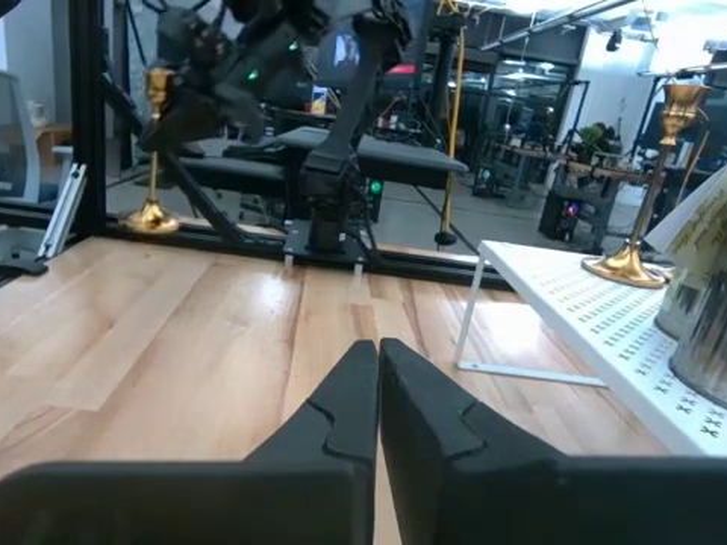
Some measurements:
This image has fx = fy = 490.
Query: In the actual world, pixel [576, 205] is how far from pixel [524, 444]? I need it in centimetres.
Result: Around 486.8 centimetres.
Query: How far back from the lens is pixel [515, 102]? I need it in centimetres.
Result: 470.4 centimetres, roughly.
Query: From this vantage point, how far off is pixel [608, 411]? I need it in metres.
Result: Estimated at 0.493 metres.
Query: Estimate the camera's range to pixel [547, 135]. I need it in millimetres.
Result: Somewhere near 4701 millimetres.
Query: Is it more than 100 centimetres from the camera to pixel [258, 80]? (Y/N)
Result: N
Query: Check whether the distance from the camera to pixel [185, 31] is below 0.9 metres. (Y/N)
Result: Y
